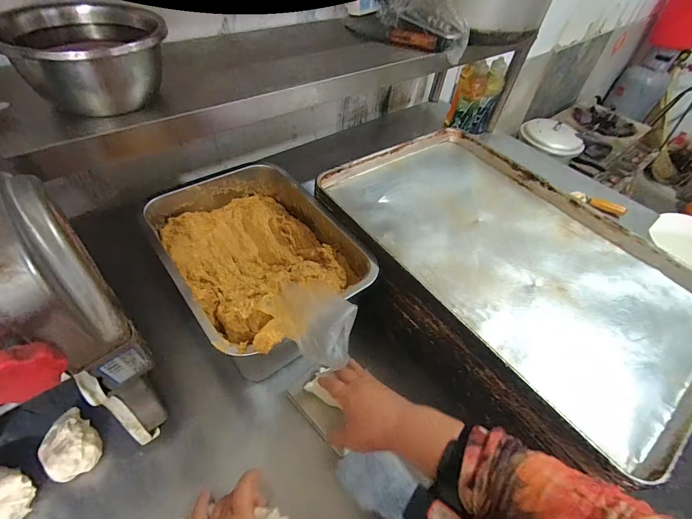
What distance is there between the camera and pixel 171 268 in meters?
0.490

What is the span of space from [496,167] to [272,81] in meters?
0.483

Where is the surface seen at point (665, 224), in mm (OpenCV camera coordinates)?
(1037, -113, 1137)

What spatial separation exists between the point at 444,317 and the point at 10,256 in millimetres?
440

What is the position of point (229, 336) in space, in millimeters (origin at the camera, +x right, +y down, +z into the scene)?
(-156, 104, 468)

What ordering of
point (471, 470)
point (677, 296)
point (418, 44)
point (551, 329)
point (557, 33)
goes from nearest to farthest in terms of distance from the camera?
point (471, 470) < point (551, 329) < point (677, 296) < point (418, 44) < point (557, 33)

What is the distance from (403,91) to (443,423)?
44.33 inches

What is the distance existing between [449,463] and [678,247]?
1.274 meters

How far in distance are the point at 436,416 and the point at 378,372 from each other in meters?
0.256

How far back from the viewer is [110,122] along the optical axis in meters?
0.501

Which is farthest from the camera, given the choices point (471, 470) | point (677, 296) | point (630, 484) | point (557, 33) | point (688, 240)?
point (557, 33)

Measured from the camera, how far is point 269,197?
70.6 cm

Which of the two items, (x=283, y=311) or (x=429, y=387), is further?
(x=429, y=387)

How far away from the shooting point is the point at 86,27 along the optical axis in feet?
1.572

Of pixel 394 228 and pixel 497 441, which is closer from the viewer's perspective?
pixel 497 441

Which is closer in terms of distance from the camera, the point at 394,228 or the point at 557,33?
the point at 394,228

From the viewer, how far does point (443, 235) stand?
592mm

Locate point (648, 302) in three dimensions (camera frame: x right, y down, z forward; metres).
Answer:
(0.471, 0.068, 0.547)

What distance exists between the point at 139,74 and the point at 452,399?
657 millimetres

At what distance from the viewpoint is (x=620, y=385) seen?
0.446 metres

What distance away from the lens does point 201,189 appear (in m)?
0.630

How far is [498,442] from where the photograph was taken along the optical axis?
32.1 cm

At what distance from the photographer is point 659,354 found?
19.34 inches
